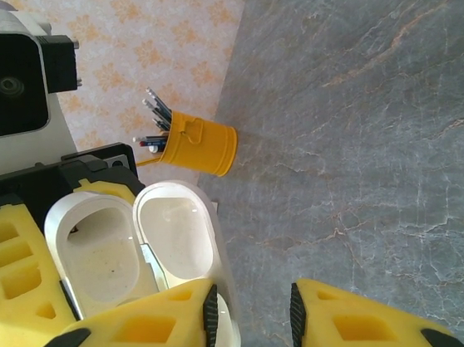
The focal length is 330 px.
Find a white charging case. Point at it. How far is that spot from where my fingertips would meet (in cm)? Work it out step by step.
Where the fingertips would meet: pixel (255, 293), depth ≈ 9.3 cm
White charging case: pixel (102, 240), depth ≈ 9.3 cm
Forward = object depth − fingertip depth = 9.3 − 9.3 = 0.0 cm
Right of the fingertips ≈ -4.4 cm
Down from the fingertips ≈ -1.5 cm
Total distance = √(forward² + right² + down²) = √(0.0² + (-4.4)² + (-1.5)²) = 4.6 cm
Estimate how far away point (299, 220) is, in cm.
35.8
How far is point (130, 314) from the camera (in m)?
0.069
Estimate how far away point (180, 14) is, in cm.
69.8
